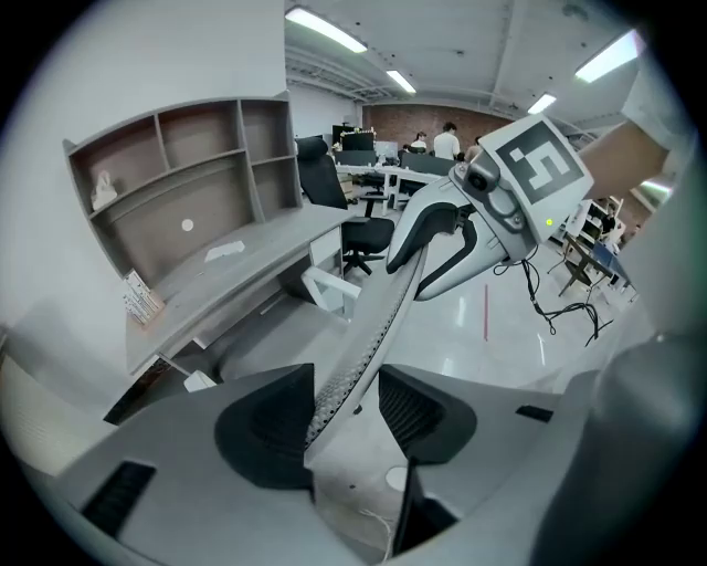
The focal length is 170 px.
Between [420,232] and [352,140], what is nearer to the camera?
[420,232]

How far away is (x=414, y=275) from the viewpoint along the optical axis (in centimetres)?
14.9

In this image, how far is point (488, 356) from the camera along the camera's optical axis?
895 mm

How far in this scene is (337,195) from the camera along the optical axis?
129.5 cm

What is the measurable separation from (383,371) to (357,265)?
4.698 ft

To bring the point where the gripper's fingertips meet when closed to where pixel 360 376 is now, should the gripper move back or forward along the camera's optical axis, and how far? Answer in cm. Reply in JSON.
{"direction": "back", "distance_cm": 2.1}

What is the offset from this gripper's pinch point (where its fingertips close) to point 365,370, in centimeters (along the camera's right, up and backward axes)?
(0.0, 0.1, 1.9)

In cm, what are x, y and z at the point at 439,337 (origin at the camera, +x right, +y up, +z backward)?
(60.4, -38.2, -104.0)

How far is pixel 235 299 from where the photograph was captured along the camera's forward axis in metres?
0.437

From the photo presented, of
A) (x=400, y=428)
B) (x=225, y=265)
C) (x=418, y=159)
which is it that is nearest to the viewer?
(x=400, y=428)

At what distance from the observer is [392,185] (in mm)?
2897

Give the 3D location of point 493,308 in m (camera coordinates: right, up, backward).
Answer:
(1.243, -0.233, -1.194)

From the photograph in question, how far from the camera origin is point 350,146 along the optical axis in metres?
2.369

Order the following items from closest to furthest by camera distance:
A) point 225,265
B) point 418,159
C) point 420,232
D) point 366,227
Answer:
1. point 420,232
2. point 225,265
3. point 366,227
4. point 418,159

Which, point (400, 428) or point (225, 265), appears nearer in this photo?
point (400, 428)

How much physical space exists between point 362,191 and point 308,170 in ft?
10.517

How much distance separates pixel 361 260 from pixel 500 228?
137.3 cm

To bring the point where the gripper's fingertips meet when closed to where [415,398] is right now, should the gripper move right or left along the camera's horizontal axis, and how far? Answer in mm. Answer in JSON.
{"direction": "right", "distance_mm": 22}

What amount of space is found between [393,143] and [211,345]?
3.332 m

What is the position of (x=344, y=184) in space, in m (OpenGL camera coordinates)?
(-0.147, 1.942, -2.995)

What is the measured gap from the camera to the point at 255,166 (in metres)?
0.659

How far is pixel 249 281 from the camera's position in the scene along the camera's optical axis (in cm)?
44.0

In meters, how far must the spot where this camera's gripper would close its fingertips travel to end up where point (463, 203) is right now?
0.157

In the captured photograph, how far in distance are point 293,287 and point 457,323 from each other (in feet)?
3.899

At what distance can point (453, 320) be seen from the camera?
114.0 centimetres

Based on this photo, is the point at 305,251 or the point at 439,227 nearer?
the point at 439,227

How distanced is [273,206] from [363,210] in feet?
7.682
